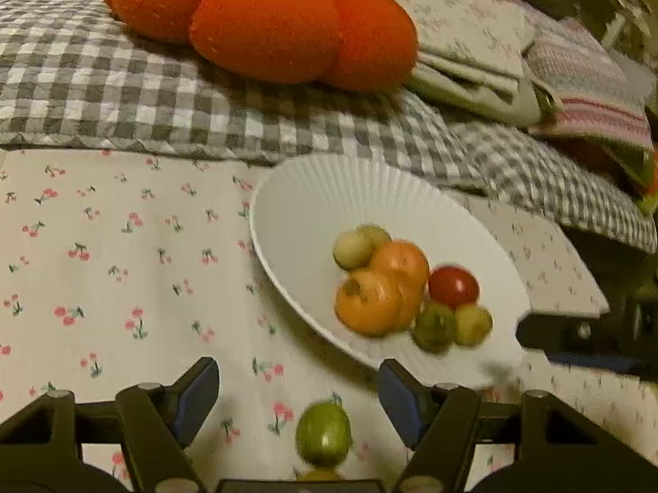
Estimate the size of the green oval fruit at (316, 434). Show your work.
Actual size ≈ 2.6 cm
Edge pixels: (295, 434), (351, 434)
Apparent size = 351 - 295 = 56 px
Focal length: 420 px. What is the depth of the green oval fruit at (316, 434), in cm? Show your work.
Distance = focal length * actual size / apparent size = 420 * 2.6 / 56 = 19.5 cm
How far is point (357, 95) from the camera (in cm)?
41.1
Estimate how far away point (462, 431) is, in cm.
7.8
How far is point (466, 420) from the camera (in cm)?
8.3
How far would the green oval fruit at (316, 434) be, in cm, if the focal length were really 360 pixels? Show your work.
Distance = focal length * actual size / apparent size = 360 * 2.6 / 56 = 16.7 cm
